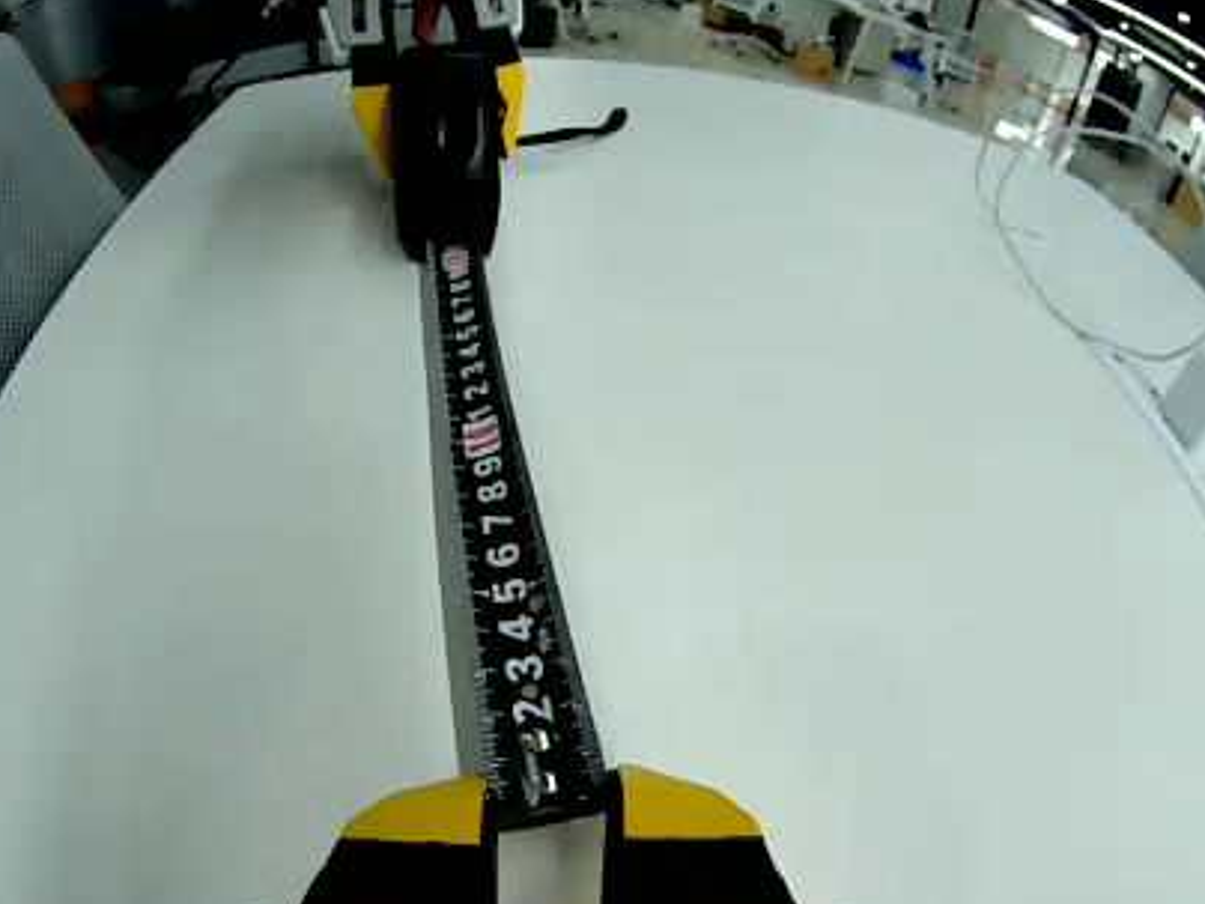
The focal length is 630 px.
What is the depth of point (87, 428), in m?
0.18
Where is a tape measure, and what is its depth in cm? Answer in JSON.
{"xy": [541, 762], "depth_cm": 11.8}
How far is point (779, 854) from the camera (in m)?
0.12
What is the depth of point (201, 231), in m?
0.28
